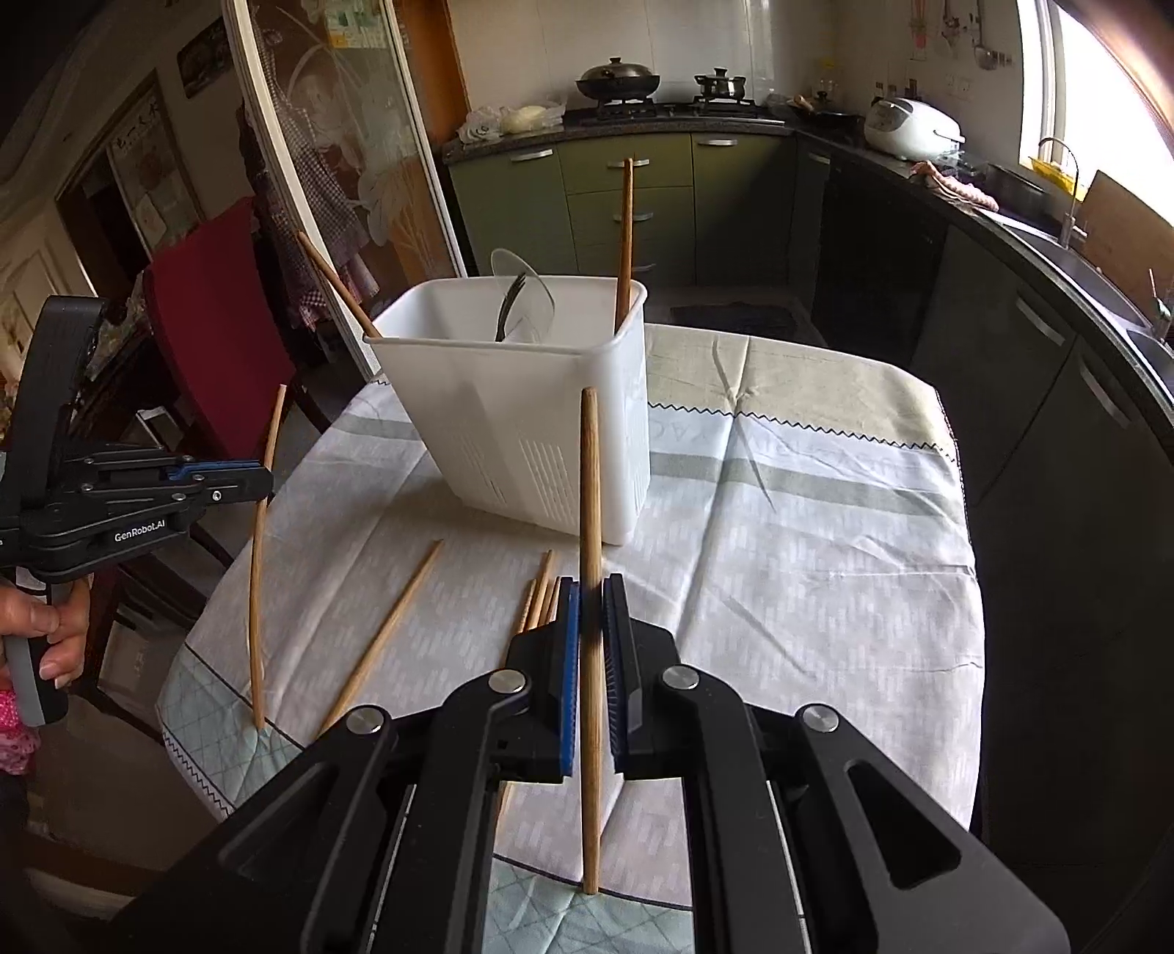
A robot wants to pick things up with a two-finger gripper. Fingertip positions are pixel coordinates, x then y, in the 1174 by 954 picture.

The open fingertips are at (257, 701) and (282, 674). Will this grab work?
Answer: No

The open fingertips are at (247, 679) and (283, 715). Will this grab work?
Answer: Yes

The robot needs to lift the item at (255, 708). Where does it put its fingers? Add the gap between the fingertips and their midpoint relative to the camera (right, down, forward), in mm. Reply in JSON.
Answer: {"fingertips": [[246, 682], [281, 716]], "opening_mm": 50, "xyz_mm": [-229, 153, 235]}

